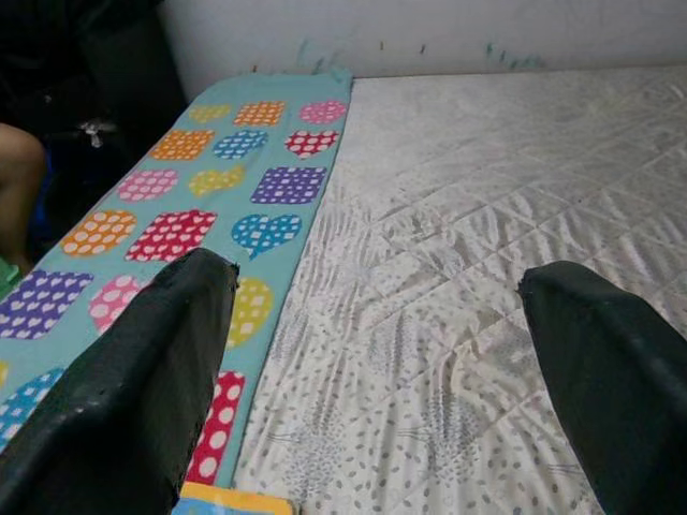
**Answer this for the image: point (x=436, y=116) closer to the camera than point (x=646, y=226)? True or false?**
false

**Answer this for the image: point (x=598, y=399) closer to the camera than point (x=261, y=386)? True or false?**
true

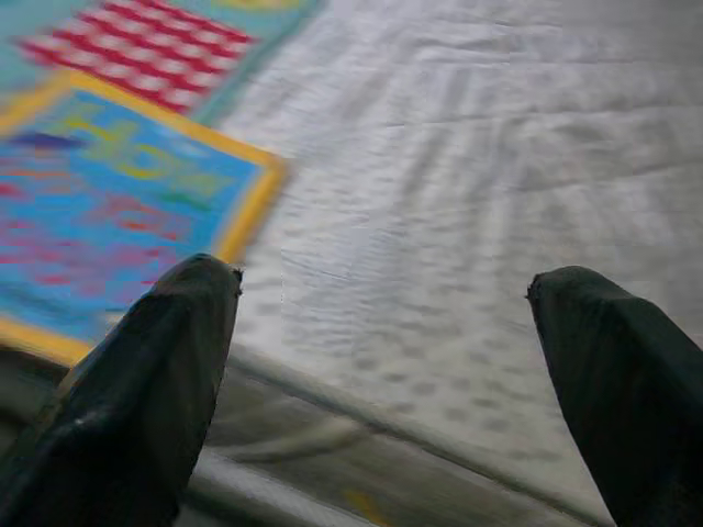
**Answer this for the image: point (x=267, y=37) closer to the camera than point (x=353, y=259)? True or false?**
false

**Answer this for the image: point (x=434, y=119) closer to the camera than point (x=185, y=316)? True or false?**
false

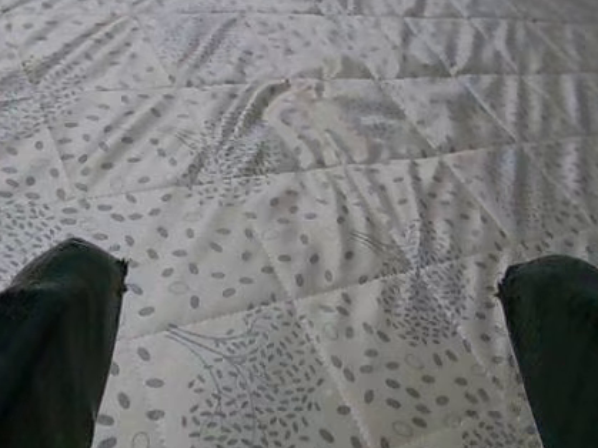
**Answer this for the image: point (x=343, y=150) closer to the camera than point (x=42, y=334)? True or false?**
false

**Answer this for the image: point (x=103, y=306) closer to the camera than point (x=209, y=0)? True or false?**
true

